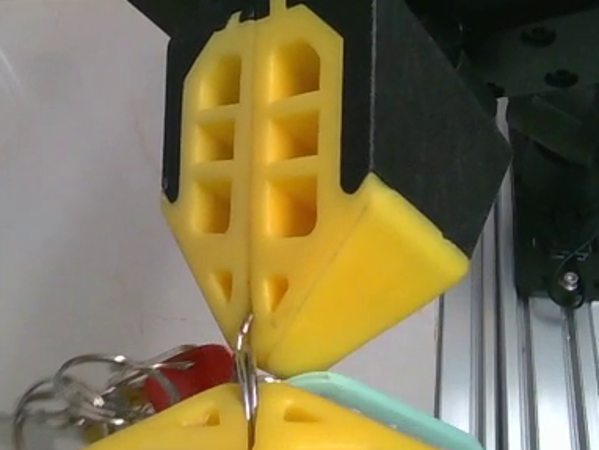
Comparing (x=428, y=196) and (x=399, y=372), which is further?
(x=399, y=372)

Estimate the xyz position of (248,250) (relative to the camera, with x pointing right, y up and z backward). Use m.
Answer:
(-0.009, -0.004, -0.108)

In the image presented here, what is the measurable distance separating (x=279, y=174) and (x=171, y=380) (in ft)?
1.24

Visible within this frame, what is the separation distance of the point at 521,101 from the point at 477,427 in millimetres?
223

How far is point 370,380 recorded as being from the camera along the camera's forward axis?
45.2 cm

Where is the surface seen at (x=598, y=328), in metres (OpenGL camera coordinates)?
(0.211, -0.073, -0.461)

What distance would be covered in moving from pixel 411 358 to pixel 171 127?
371mm

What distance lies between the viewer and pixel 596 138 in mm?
416

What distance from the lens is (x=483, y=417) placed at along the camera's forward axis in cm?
43.4

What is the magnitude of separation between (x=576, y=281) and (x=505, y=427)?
0.12m

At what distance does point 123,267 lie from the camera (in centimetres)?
52.6

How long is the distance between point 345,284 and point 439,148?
2.9 cm

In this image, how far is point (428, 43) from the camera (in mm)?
106

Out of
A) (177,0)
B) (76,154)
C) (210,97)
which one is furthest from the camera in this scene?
(76,154)

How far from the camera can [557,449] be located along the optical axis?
0.42m

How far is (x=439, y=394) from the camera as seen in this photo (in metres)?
0.45

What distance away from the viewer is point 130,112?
64.5 cm

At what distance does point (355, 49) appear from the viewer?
96 mm

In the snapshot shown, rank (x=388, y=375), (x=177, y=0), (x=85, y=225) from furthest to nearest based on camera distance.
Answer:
(x=85, y=225) → (x=388, y=375) → (x=177, y=0)

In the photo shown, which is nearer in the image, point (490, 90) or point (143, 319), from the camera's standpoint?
point (490, 90)

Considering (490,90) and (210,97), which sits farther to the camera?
(490,90)

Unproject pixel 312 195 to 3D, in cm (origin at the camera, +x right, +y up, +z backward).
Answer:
(0.2, 0.5, -10.4)

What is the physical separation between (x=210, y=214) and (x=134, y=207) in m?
0.47
